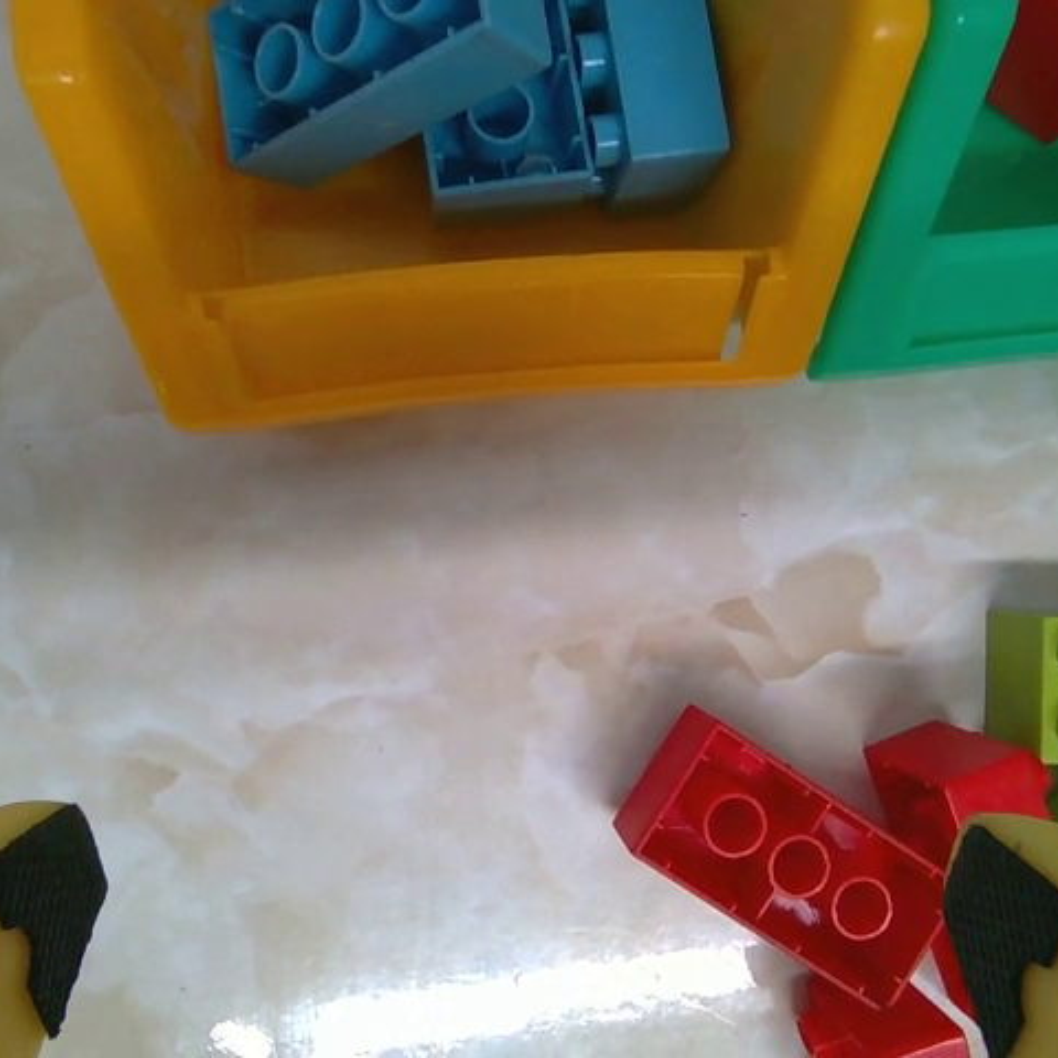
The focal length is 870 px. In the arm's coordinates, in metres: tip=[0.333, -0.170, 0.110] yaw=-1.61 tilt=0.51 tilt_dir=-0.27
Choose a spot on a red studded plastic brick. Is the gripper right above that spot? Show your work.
Red studded plastic brick: at (719, 816)
Going straight down, the gripper lands at: (460, 712)
Error right in the image ≈ 0.053 m
Error up in the image ≈ -0.019 m
Image right, in the arm's axes = (cos(yaw), sin(yaw)) = (cos(-1.61), sin(-1.61)) = (-0.039, -0.999)
Image up, in the arm's axes = (-sin(yaw), cos(yaw)) = (0.999, -0.039)
Move = error right × image right + error up × image up = 0.053 × (-0.039, -0.999) + (-0.019) × (0.999, -0.039) = (-0.021, -0.052) m
New position = tip + move = (0.333, -0.170) + (-0.021, -0.052) = (0.312, -0.222) m
Distance to move = √((-0.021)² + (-0.052)²) = 0.056 m
Lined up (within 0.02 m)? 0.056 ≥ 0.02, so no
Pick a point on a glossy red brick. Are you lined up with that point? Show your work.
Glossy red brick: at (838, 1026)
Going straight down, the gripper lands at: (460, 712)
Error right in the image ≈ 0.079 m
Error up in the image ≈ -0.064 m
Image right, in the arm's axes = (cos(yaw), sin(yaw)) = (cos(-1.61), sin(-1.61)) = (-0.039, -0.999)
Image up, in the arm's axes = (-sin(yaw), cos(yaw)) = (0.999, -0.039)
Move = error right × image right + error up × image up = 0.079 × (-0.039, -0.999) + (-0.064) × (0.999, -0.039) = (-0.067, -0.076) m
New position = tip + move = (0.333, -0.170) + (-0.067, -0.076) = (0.266, -0.246) m
Distance to move = √((-0.067)² + (-0.076)²) = 0.101 m
Lined up (within 0.02 m)? 0.101 ≥ 0.02, so no
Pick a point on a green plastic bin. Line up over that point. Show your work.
Green plastic bin: at (1003, 247)
Going straight down, the gripper lands at: (460, 712)
Error right in the image ≈ 0.093 m
Error up in the image ≈ 0.089 m
Image right, in the arm's axes = (cos(yaw), sin(yaw)) = (cos(-1.61), sin(-1.61)) = (-0.039, -0.999)
Image up, in the arm's axes = (-sin(yaw), cos(yaw)) = (0.999, -0.039)
Move = error right × image right + error up × image up = 0.093 × (-0.039, -0.999) + 0.089 × (0.999, -0.039) = (0.085, -0.096) m
New position = tip + move = (0.333, -0.170) + (0.085, -0.096) = (0.418, -0.266) m
Distance to move = √(0.085² + (-0.096)²) = 0.128 m
Already lined up (within 0.02 m)? 0.128 ≥ 0.02, so no
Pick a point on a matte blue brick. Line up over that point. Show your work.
Matte blue brick: at (329, 82)
Going straight down, the gripper lands at: (460, 712)
Error right in the image ≈ -0.027 m
Error up in the image ≈ 0.119 m
Image right, in the arm's axes = (cos(yaw), sin(yaw)) = (cos(-1.61), sin(-1.61)) = (-0.039, -0.999)
Image up, in the arm's axes = (-sin(yaw), cos(yaw)) = (0.999, -0.039)
Move = error right × image right + error up × image up = -0.027 × (-0.039, -0.999) + 0.119 × (0.999, -0.039) = (0.120, 0.022) m
New position = tip + move = (0.333, -0.170) + (0.120, 0.022) = (0.453, -0.148) m
Distance to move = √(0.120² + 0.022²) = 0.122 m
Already lined up (within 0.02 m)? 0.122 ≥ 0.02, so no
